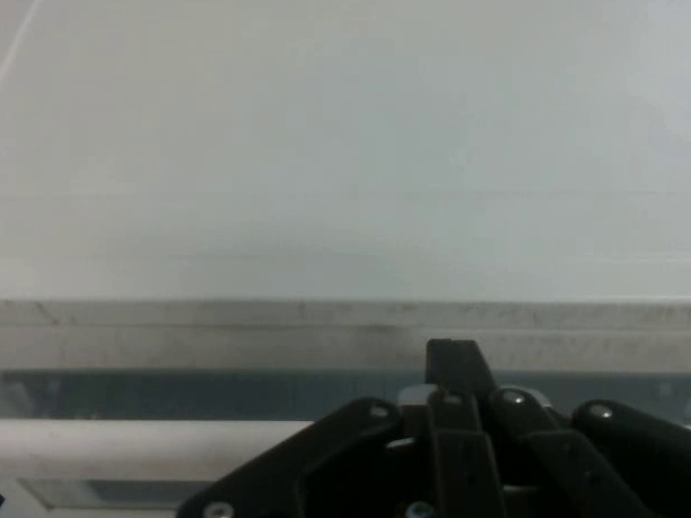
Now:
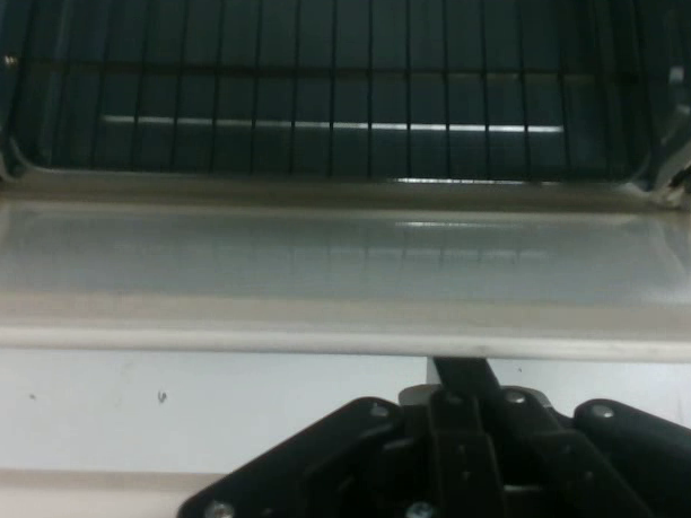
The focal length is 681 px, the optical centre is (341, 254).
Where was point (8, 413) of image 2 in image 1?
out of view
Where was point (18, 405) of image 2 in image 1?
out of view
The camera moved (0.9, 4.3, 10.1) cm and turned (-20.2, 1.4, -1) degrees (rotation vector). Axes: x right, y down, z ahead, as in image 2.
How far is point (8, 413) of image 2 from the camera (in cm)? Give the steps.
In image 1: out of view, so can't triangulate
Estimated depth ≈ 39.0 cm
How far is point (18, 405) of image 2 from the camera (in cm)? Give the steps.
In image 1: out of view, so can't triangulate
Estimated depth ≈ 39.2 cm
